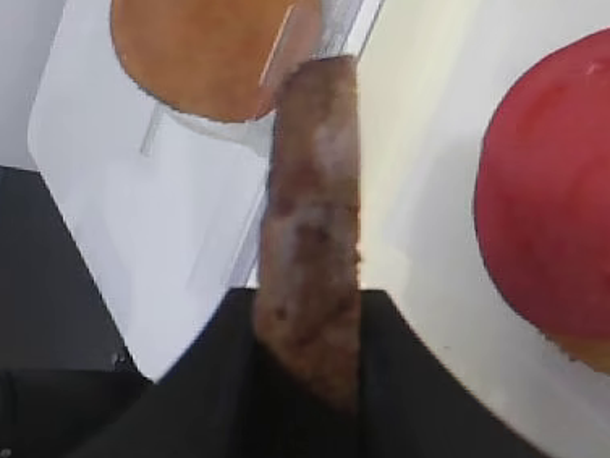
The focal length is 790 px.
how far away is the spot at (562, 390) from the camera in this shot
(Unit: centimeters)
24.0
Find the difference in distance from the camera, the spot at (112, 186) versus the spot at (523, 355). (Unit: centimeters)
32.8
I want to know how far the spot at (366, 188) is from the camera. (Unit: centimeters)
32.9
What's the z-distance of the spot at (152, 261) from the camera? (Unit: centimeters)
50.5
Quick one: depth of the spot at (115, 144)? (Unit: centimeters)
59.1
